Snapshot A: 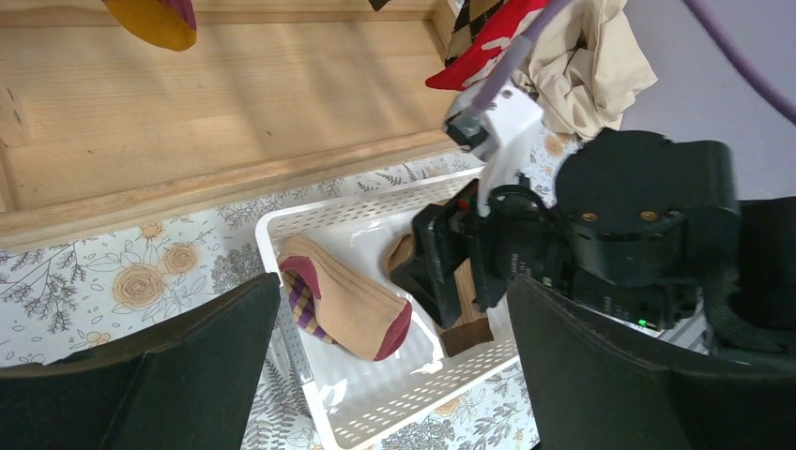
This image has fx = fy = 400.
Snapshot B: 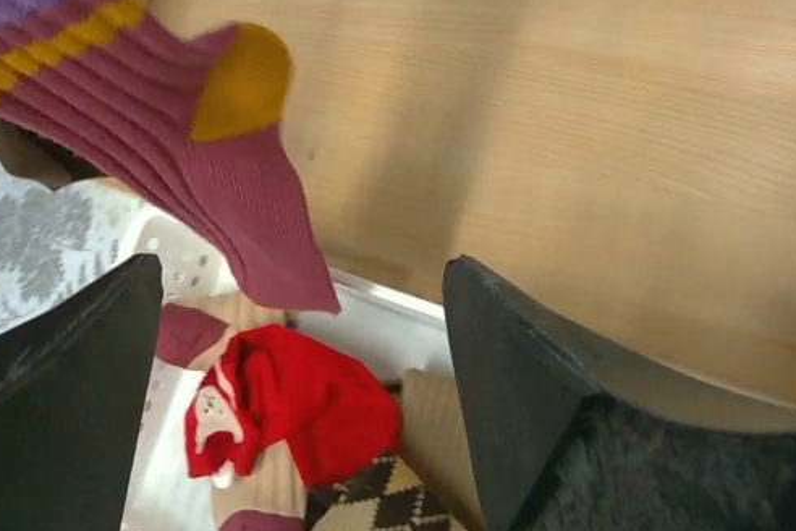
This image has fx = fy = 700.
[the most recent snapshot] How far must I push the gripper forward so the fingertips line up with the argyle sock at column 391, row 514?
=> 0.8 centimetres
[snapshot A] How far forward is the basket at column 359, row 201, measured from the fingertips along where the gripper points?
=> 19.5 centimetres
